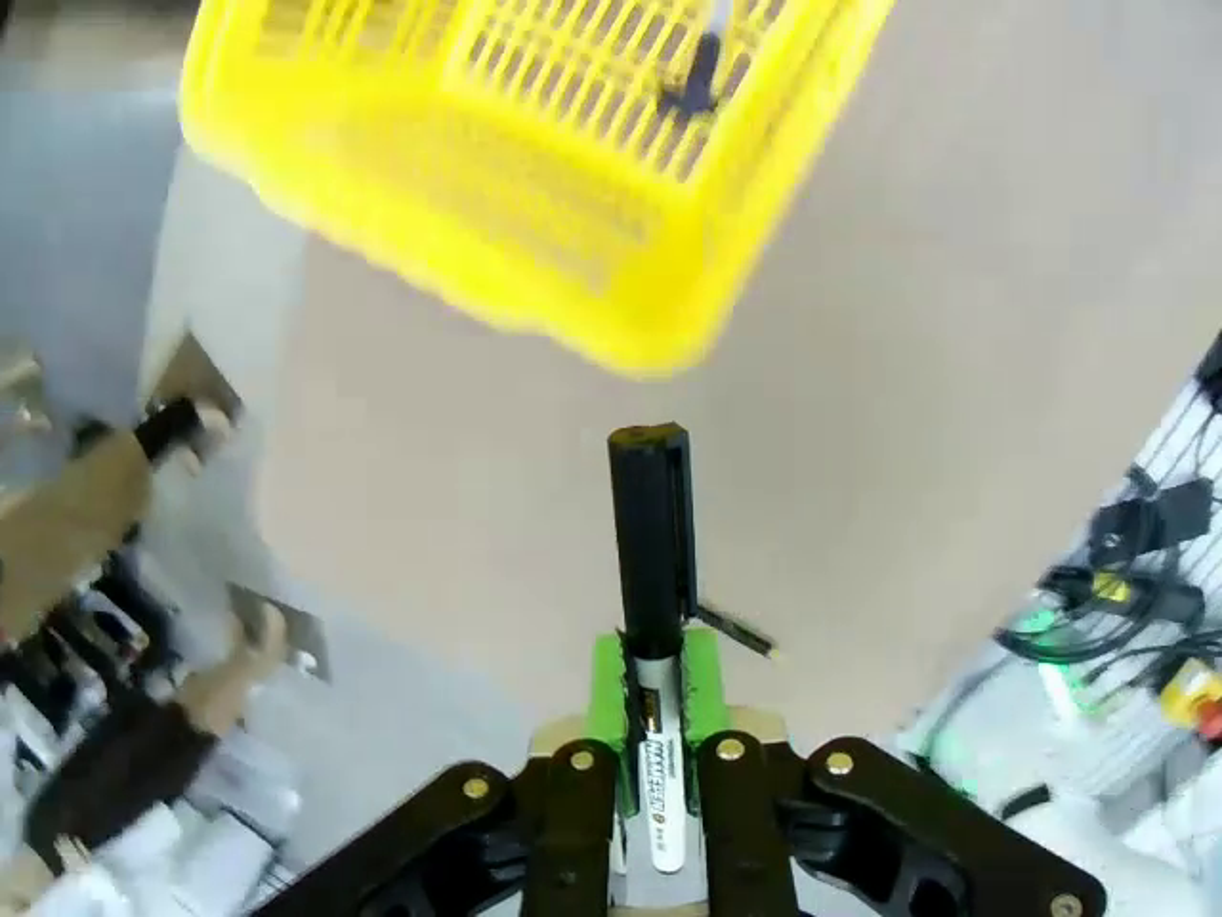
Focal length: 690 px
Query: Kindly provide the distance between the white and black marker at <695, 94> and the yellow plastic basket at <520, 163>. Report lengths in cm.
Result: 11.0cm
